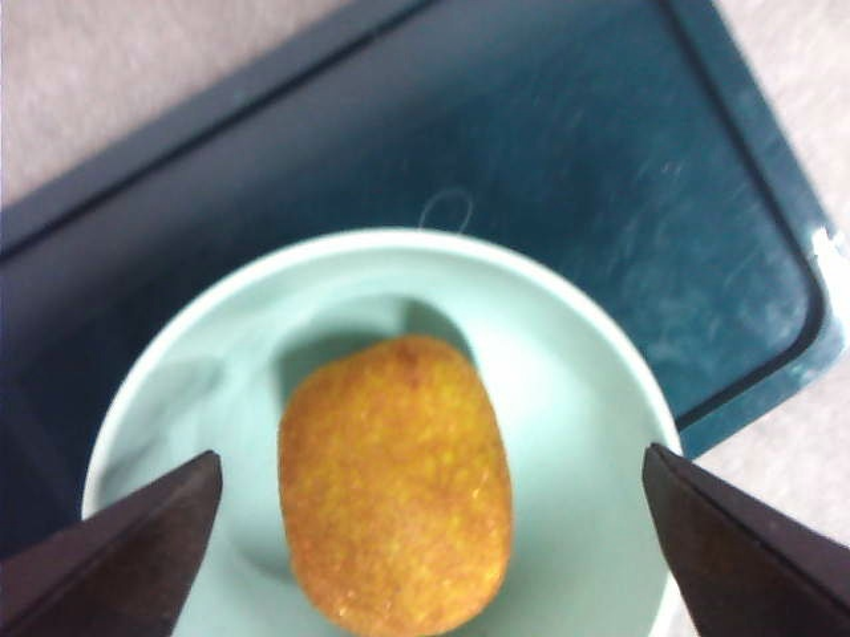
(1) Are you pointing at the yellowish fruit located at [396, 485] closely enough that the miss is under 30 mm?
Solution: Yes.
